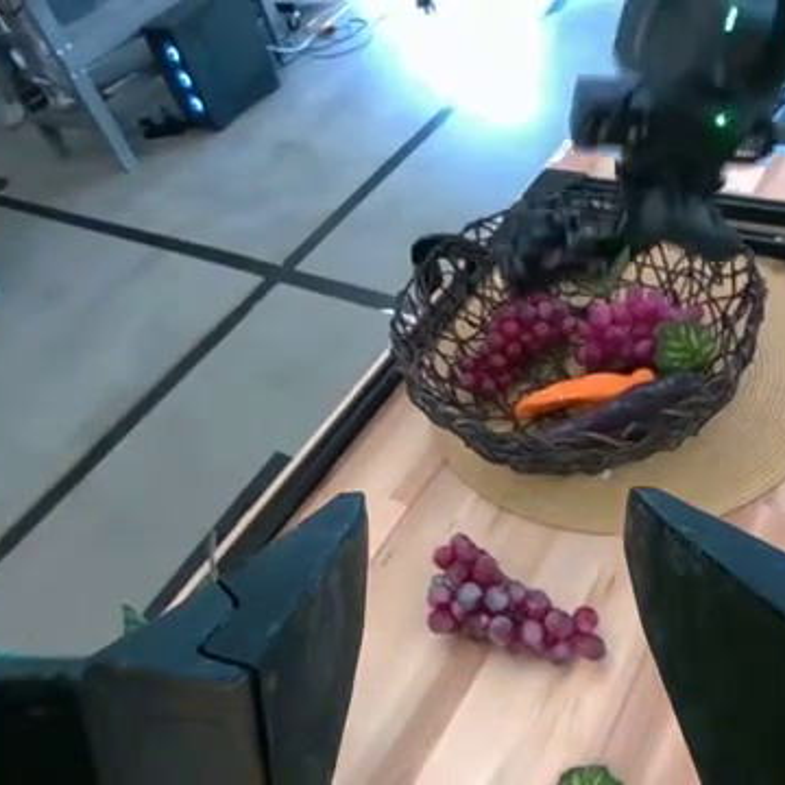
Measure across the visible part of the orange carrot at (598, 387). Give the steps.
Actual size ≈ 11.7 cm
Opposite edges: (518, 407), (652, 374)
Size in the image = √((652 − 518)² + (407 − 374)²) = 138 px
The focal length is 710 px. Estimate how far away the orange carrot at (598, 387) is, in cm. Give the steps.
Distance = focal length × actual size / size in the image = 710 × 11.7 / 138 = 60.2 cm
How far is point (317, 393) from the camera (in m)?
1.989
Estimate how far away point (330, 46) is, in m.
3.774
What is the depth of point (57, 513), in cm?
190.1
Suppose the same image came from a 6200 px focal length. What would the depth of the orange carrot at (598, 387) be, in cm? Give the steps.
Distance = focal length × actual size / size in the image = 6200 × 11.7 / 138 = 525.7 cm
